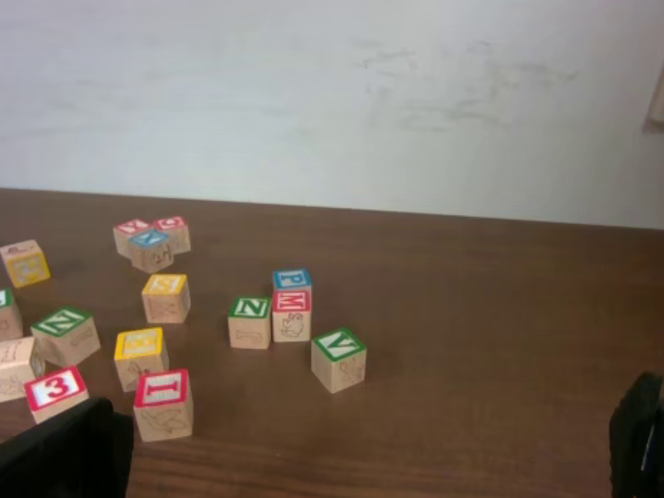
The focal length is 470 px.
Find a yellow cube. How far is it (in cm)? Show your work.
Pixel: (22, 256)
Opposite edges: (19, 243), (30, 283)
Size in the image = sqrt((30 - 19)^2 + (283 - 243)^2) = 41 px
Real size: about 3.9 cm
Depth = focal length * real size / size in the image = 470 * 3.9 / 41 = 44.7 cm
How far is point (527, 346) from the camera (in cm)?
39.4
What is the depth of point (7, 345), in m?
0.31
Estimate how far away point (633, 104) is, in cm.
55.0
